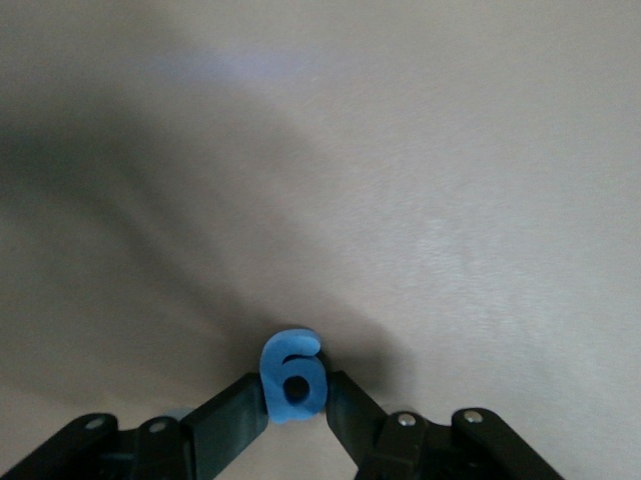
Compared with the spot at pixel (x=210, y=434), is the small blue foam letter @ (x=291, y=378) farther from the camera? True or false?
True.

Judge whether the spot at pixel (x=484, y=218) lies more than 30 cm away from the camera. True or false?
False.

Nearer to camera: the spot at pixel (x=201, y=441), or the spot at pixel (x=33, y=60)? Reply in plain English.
That would be the spot at pixel (x=201, y=441).

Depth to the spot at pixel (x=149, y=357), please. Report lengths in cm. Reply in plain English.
The camera is 15.2 cm from the spot at pixel (x=149, y=357).

